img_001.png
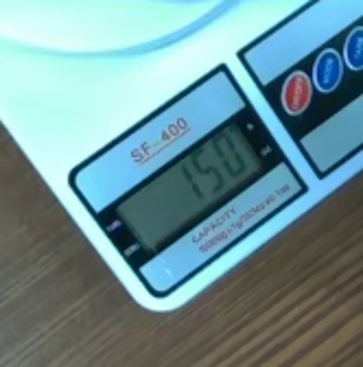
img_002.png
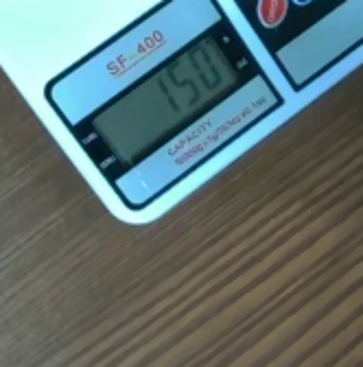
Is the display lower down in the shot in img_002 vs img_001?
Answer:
No.
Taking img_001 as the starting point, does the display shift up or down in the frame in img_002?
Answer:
Up.
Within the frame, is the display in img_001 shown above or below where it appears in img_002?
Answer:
Below.
